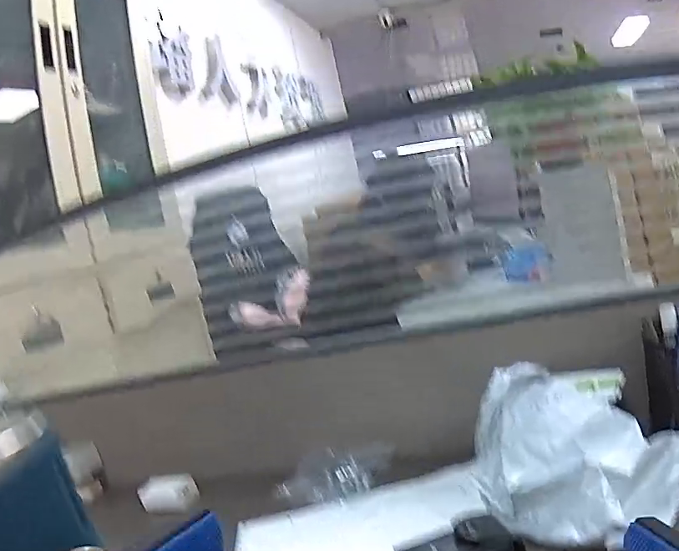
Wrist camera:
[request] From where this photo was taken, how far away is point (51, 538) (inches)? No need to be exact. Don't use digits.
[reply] five inches
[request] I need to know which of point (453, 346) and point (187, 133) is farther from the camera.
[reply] point (187, 133)
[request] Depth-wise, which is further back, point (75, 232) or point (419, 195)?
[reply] point (75, 232)
